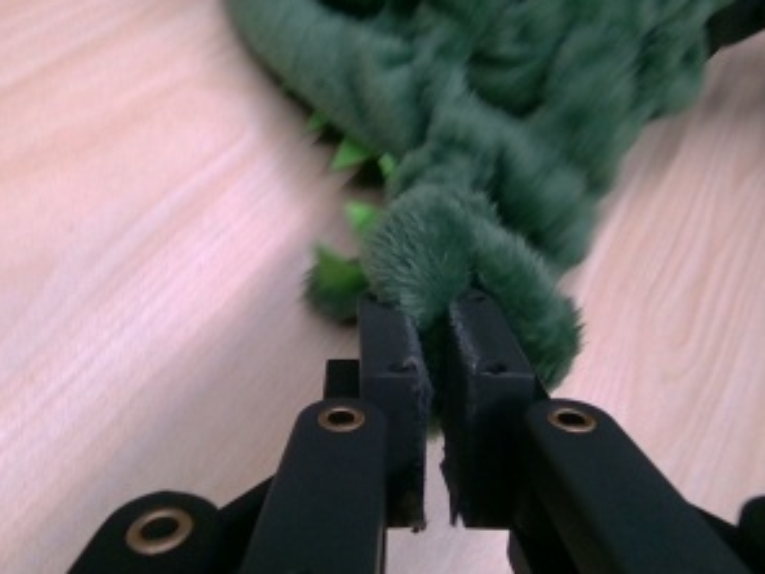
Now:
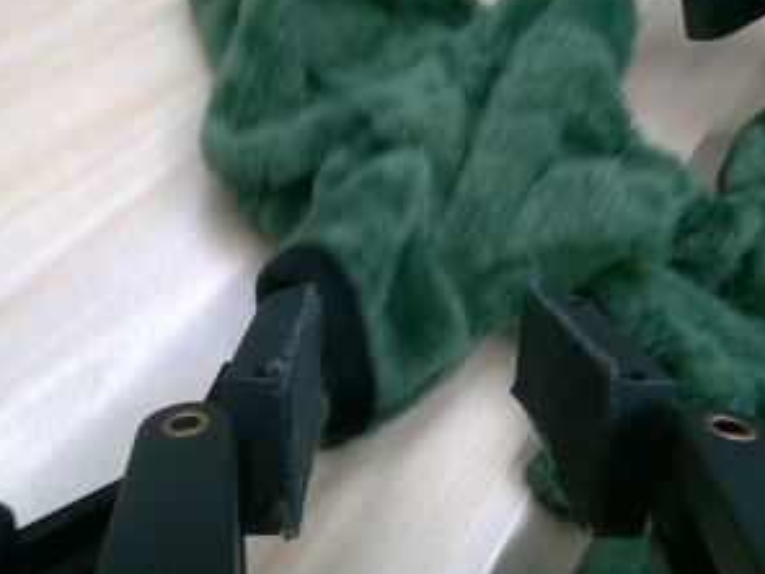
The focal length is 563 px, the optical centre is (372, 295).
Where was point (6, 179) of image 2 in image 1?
out of view
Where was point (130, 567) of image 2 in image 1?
on the gripper
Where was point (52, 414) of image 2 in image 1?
out of view
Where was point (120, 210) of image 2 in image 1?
out of view
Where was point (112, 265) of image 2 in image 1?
out of view
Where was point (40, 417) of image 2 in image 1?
out of view
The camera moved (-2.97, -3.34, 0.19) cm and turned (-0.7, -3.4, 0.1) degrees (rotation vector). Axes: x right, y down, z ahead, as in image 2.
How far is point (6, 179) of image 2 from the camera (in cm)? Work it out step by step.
In image 1: out of view, so can't triangulate
Depth ≈ 16.4 cm
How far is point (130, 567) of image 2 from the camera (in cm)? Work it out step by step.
In image 1: it moves with the camera, so can't triangulate
Depth ≈ 4.9 cm
